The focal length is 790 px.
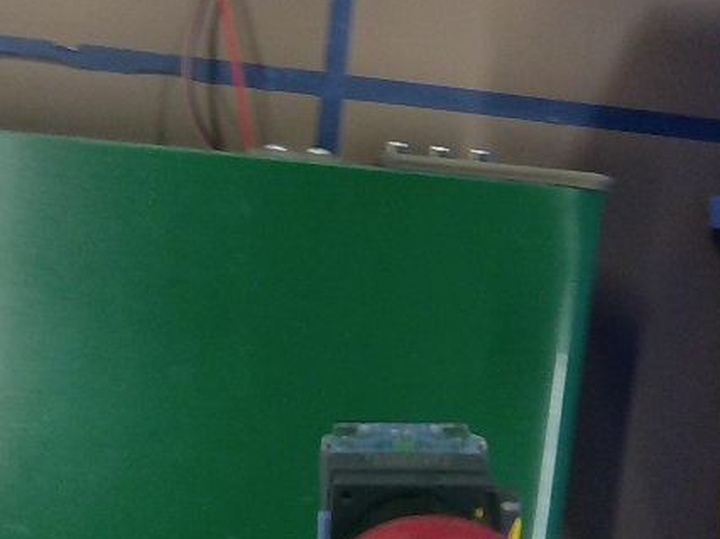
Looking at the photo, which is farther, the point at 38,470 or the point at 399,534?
the point at 38,470

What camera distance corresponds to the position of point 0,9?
0.321 m

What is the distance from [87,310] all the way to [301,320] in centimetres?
7.1

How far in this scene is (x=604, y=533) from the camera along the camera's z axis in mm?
347

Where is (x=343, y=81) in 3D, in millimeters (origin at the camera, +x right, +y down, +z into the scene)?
(-7, -78, 331)

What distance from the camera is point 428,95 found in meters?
0.334

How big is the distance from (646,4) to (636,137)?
56mm

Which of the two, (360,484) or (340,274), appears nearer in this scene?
(360,484)

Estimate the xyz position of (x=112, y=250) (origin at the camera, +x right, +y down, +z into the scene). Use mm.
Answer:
(-81, -6, 259)

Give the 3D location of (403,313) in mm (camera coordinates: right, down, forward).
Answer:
(15, 15, 266)

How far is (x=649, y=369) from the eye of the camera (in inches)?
13.57

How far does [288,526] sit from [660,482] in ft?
0.587

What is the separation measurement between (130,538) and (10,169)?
0.420 feet

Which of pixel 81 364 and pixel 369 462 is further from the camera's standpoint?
pixel 81 364

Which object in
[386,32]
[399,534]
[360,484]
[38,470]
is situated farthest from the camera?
[386,32]

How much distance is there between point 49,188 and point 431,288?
130 mm

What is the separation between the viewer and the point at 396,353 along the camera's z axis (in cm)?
26.6

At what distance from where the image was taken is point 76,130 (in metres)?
0.325

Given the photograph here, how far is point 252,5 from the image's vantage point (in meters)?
0.327

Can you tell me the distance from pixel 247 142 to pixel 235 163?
2.85 inches

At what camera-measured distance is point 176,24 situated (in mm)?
326

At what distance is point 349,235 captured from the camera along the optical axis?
263mm

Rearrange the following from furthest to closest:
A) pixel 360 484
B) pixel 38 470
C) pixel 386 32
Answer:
1. pixel 386 32
2. pixel 38 470
3. pixel 360 484
